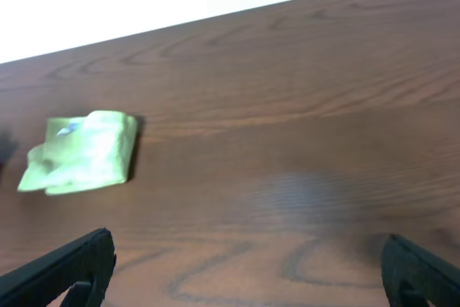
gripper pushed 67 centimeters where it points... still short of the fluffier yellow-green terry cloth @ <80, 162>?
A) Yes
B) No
B
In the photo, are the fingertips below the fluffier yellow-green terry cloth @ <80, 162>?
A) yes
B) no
A
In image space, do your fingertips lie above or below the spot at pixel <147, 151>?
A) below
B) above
A
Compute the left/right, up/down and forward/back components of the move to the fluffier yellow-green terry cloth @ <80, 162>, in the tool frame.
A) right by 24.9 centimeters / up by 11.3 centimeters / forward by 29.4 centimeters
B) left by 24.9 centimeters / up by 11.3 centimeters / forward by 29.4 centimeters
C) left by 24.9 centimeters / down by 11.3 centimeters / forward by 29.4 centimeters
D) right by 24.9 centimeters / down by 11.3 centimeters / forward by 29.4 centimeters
C
